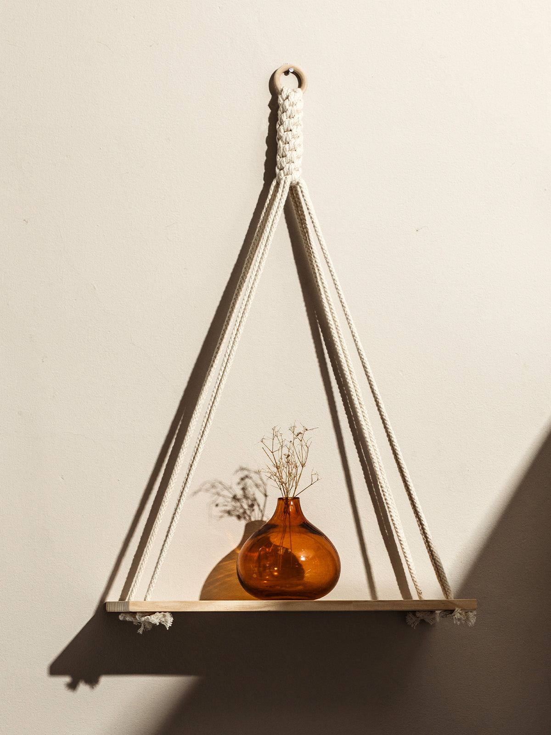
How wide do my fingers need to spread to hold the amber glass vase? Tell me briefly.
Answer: Approximately 11.1cm.
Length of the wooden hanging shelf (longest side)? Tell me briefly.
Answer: Estimated 40.0cm.
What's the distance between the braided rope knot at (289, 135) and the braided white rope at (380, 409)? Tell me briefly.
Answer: Around 35.0cm.
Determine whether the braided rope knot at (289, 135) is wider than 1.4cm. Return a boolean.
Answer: True
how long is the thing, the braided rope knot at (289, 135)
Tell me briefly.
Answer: Maybe 11.5cm.
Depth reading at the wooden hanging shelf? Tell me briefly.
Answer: Roughly 92.8cm from the viewpoint.
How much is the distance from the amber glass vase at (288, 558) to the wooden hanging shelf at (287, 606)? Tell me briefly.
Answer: Approximately 5.0cm.
